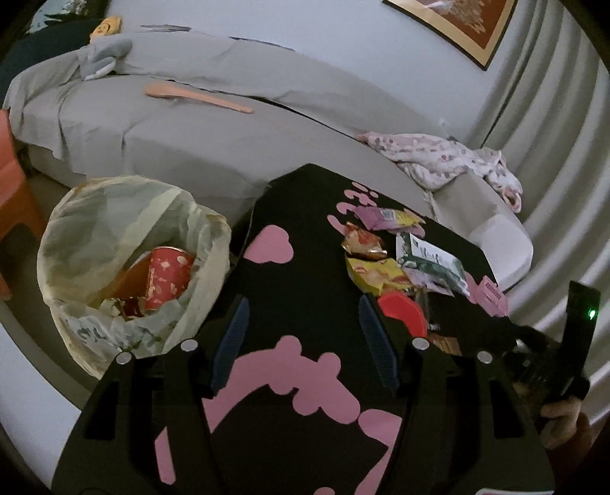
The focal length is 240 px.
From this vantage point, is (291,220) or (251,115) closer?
(291,220)

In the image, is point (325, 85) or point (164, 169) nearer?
point (164, 169)

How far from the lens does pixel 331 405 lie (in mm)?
171

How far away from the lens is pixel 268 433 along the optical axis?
0.454 feet

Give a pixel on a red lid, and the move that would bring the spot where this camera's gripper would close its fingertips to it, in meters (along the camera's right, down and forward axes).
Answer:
(402,310), offset (0.113, 0.042, 0.109)

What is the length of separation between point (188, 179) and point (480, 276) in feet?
2.435

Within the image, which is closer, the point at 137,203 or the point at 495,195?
the point at 137,203

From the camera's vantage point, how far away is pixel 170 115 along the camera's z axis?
559 millimetres

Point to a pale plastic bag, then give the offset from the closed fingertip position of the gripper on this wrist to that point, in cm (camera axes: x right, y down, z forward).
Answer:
(114,244), offset (-24.6, -3.3, 10.3)

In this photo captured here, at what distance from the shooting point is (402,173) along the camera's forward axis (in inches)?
33.60

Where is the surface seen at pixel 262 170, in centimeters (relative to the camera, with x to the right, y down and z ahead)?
(-9.5, -16.9, 52.1)

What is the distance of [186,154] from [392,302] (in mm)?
535

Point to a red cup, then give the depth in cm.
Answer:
(168, 278), 25.4 cm

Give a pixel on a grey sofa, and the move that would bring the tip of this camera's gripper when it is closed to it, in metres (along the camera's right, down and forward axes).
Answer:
(198, 145), offset (-0.260, -0.280, 0.378)

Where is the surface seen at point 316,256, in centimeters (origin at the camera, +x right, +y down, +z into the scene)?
(1.7, 1.7, 30.4)

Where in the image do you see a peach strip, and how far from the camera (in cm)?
[198, 97], 66.6 cm

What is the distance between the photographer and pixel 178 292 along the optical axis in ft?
0.830

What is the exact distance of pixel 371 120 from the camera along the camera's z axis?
0.913 m

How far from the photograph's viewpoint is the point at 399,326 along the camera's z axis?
0.089 meters

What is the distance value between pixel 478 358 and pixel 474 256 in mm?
554

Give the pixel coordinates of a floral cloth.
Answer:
(439, 160)

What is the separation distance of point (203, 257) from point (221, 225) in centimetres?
8.3

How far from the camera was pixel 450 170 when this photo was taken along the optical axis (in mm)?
741
